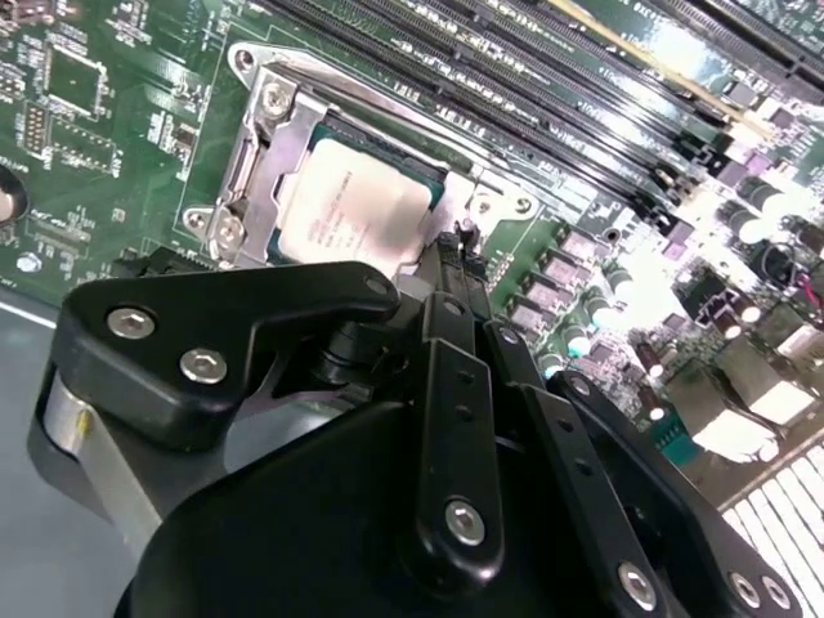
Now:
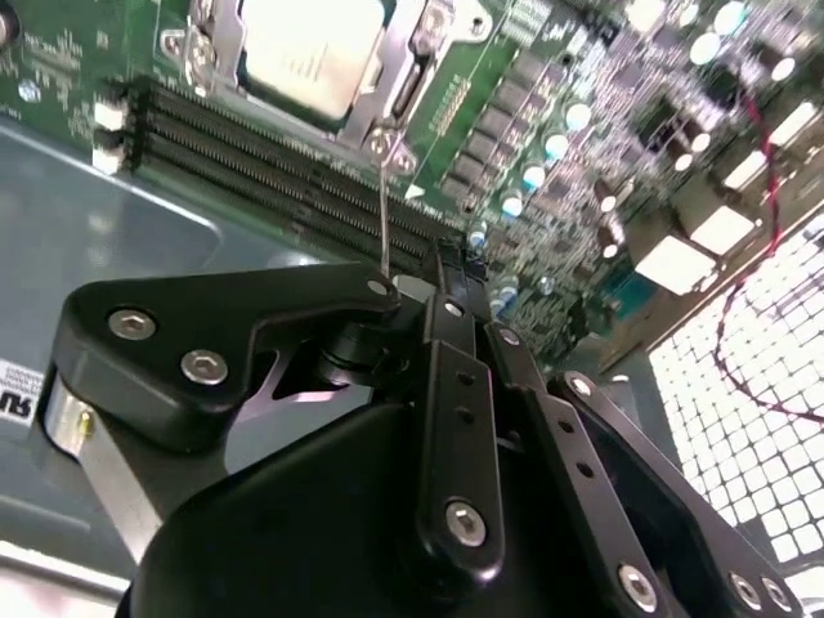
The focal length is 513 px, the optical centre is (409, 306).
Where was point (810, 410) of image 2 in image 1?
out of view
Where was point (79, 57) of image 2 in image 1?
[90, 230]
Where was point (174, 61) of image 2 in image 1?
[196, 234]
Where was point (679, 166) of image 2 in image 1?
[728, 336]
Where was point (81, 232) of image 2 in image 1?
hidden
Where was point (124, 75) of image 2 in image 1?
[138, 247]
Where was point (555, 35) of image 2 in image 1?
[601, 214]
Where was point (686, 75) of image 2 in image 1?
[731, 251]
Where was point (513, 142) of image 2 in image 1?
[555, 309]
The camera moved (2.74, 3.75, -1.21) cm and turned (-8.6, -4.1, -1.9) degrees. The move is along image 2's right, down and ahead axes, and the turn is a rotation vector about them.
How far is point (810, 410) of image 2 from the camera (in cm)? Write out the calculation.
Same point in image 1: out of view, so can't triangulate
Depth ~ 13.3 cm
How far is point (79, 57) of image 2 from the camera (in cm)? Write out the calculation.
Same point in image 1: (90, 230)
Lens distortion: small
Without the rotation = (90, 230) rotated by (8.6, 4.1, 1.9) degrees = (133, 144)
Parallax in y = 144 - 57 = 87 px
Pixels from centre = 144 - 306 = -162 px
Depth = (focal length * move down - pixels from centre * move ahead) / parallax = (513 * 3.75 - (-162) * (-1.21)) / 87 = (1923.75 - 196.02) / 87 = 1727.73 / 87 = 19.9 cm
